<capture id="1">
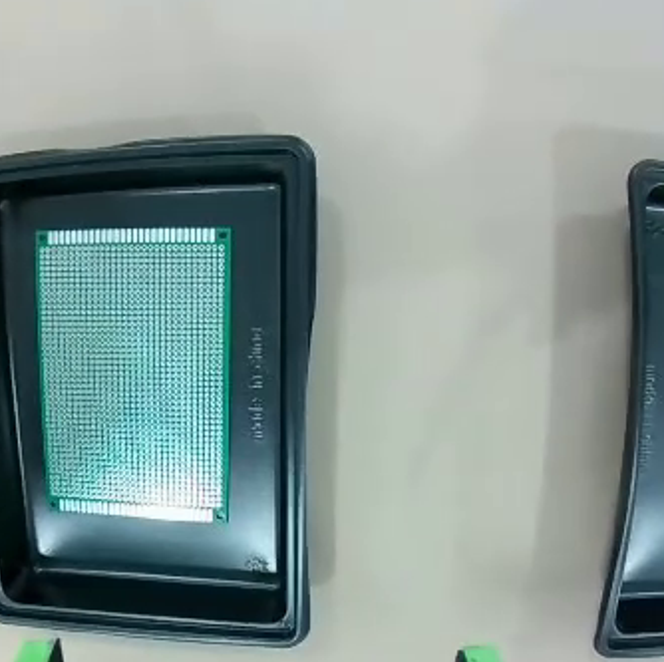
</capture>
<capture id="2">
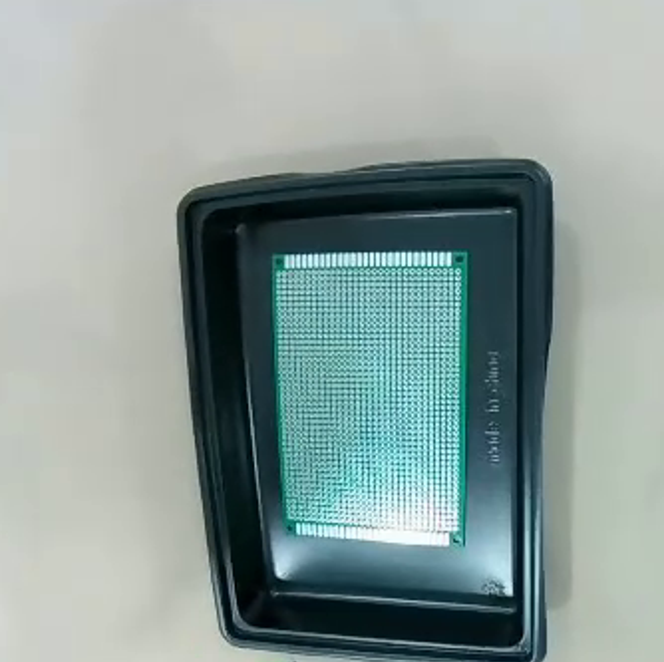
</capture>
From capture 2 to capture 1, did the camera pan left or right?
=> right
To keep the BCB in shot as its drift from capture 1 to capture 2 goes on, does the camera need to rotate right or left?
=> right
